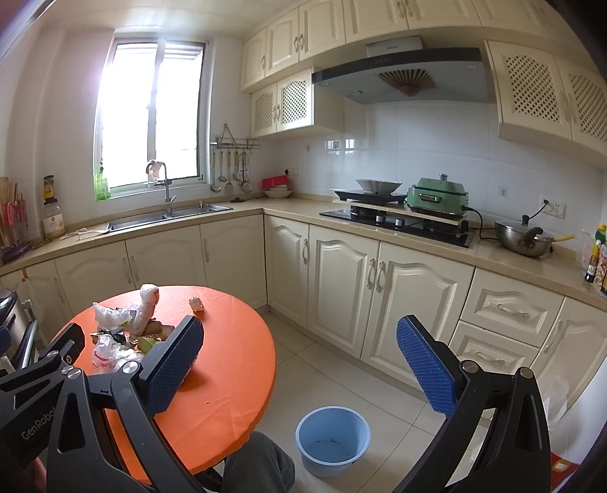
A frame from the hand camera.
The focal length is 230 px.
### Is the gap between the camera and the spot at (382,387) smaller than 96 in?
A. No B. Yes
B

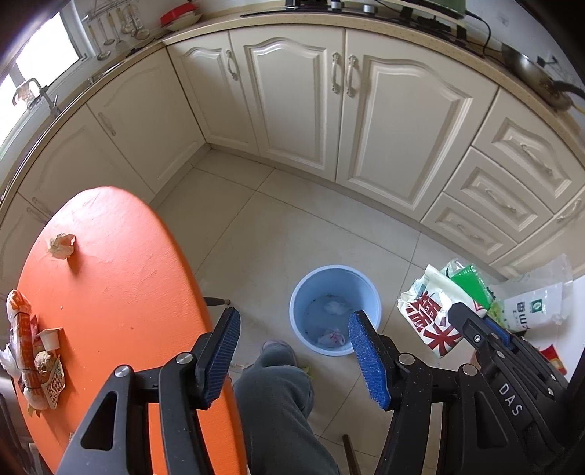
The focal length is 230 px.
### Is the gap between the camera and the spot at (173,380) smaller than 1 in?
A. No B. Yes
A

